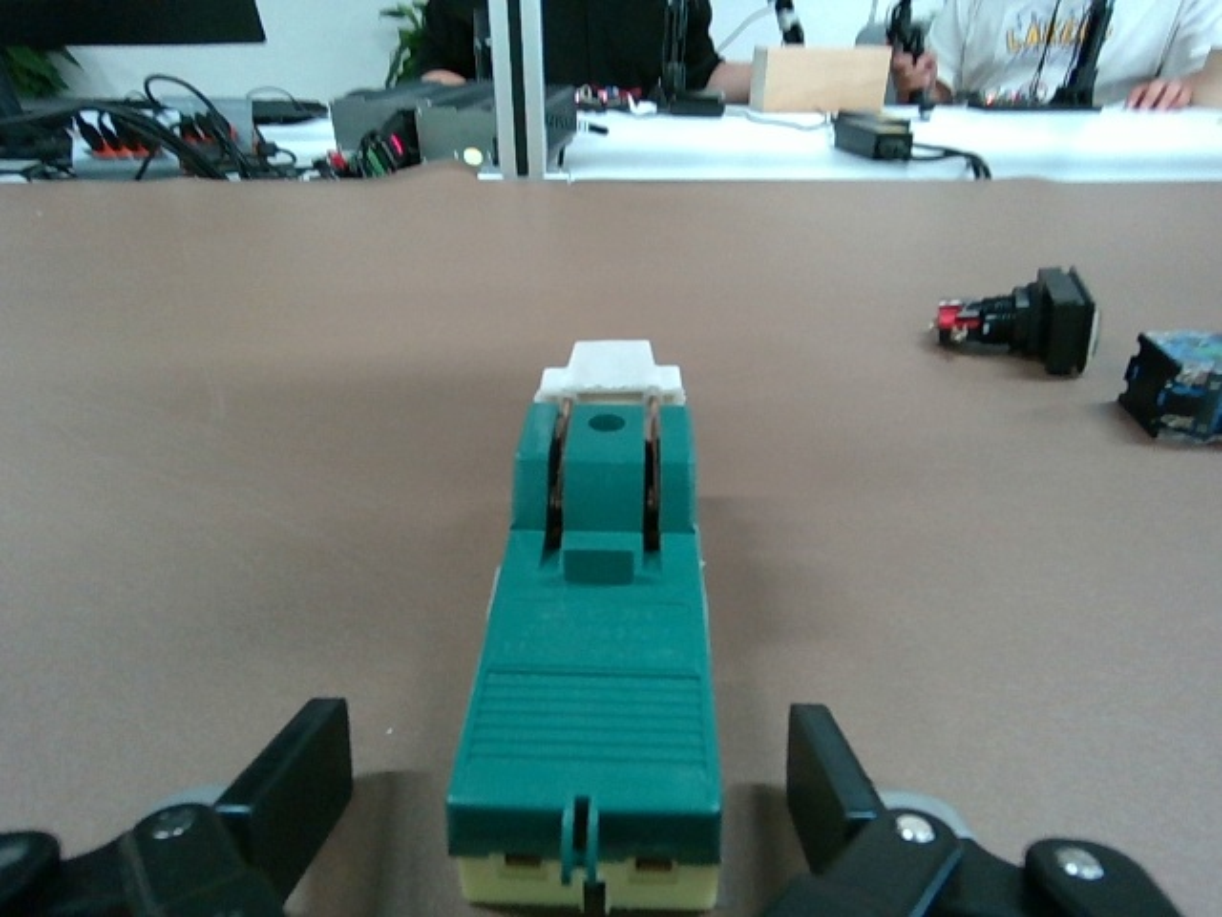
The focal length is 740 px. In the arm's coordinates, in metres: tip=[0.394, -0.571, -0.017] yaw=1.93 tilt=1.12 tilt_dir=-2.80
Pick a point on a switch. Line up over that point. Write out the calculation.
Switch: at (592, 688)
Spot straight below the gripper: (570, 746)
Offset right in the image ≈ 0.005 m
Offset up in the image ≈ -0.015 m, ignoring height (the point only appears above the landing spot because of the viewpoint)
Image right, in the arm's axes = (cos(yaw), sin(yaw)) = (cos(1.93), sin(1.93)) = (-0.352, 0.936)
Image up, in the arm's axes = (-sin(yaw), cos(yaw)) = (-0.936, -0.352)
Move = offset right · image right + offset up · image up = 0.005 · (-0.352, 0.936) + (-0.015) · (-0.936, -0.352) = (0.012, 0.010) m
Target = tip + move = (0.394, -0.571) + (0.012, 0.010) = (0.406, -0.561) m
Length of the move = √(0.012² + 0.010²) = 0.016 m
Lined up before moving (within 0.02 m)? 0.016 < 0.02, so yes
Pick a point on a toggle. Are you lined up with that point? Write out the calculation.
Toggle: at (611, 367)
Spot straight below the gripper: (570, 746)
Offset right in the image ≈ 0.010 m
Offset up in the image ≈ 0.080 m
Image right, in the arm's axes = (cos(yaw), sin(yaw)) = (cos(1.93), sin(1.93)) = (-0.352, 0.936)
Image up, in the arm's axes = (-sin(yaw), cos(yaw)) = (-0.936, -0.352)
Move = offset right · image right + offset up · image up = 0.010 · (-0.352, 0.936) + 0.080 · (-0.936, -0.352) = (-0.078, -0.019) m
Target = tip + move = (0.394, -0.571) + (-0.078, -0.019) = (0.316, -0.590) m
Length of the move = √((-0.078)² + (-0.019)²) = 0.080 m
Lined up (within 0.02 m)? 0.080 ≥ 0.02, so no
